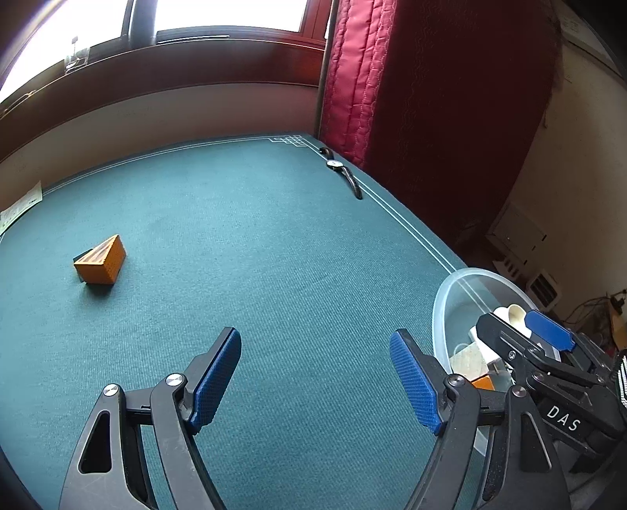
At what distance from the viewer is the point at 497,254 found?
1.58 meters

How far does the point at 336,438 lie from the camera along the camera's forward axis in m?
0.14

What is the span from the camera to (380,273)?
0.25 metres

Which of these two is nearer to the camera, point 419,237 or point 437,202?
point 419,237

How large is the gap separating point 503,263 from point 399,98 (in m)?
1.85

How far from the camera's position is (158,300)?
0.585 feet

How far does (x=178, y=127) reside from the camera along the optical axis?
402 millimetres

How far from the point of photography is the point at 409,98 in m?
0.35

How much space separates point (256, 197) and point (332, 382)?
24.3 cm

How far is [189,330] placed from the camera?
0.17 metres

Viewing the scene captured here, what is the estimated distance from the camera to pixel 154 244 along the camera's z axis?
0.22 metres

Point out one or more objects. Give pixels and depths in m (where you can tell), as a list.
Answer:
- orange wedge block [101,262]
- paper slip [20,208]
- black wristwatch [344,173]: 0.374 m

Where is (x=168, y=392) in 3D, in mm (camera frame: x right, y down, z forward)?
(-48, 42, 61)

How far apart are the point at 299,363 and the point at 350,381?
0.04 m

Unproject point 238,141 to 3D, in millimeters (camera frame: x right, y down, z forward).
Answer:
(-156, -257, 437)

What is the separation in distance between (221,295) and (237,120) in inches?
18.13

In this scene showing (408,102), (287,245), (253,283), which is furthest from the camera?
(408,102)

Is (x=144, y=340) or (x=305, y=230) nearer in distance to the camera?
(x=144, y=340)
